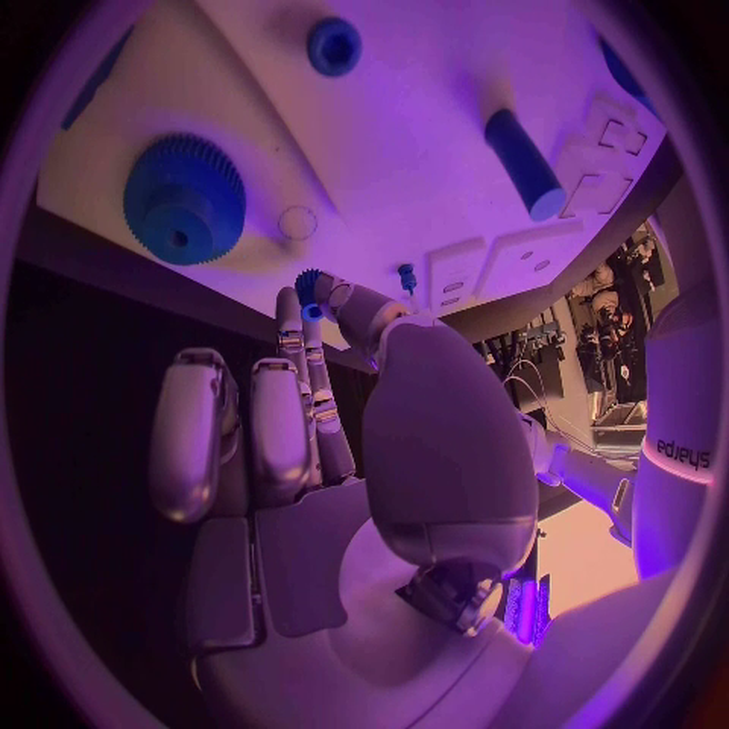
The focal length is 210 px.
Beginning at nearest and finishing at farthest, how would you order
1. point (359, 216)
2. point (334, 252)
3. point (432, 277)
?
point (359, 216)
point (334, 252)
point (432, 277)

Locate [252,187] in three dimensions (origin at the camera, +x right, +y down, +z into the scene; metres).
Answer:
(-0.052, -0.069, 0.077)

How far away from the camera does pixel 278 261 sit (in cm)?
13.1

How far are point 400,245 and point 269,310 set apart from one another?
131 mm

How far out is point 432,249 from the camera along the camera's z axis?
15.5 centimetres

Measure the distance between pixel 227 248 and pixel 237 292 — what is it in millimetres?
69

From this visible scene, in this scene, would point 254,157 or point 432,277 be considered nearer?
point 254,157

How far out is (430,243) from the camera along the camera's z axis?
5.79 inches

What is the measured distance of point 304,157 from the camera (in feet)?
0.24

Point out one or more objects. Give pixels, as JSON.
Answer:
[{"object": "large blue gear", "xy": [183, 199]}]

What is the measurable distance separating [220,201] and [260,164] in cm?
2.2

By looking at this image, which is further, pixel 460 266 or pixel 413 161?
pixel 460 266

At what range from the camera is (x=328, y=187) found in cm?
7.9

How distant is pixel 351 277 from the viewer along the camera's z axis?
0.560ft

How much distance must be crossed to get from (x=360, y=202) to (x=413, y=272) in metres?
0.10

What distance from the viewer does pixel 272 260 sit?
0.422 feet

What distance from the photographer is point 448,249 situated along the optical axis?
153mm

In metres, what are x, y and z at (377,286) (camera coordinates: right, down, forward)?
(0.018, -0.061, 0.193)
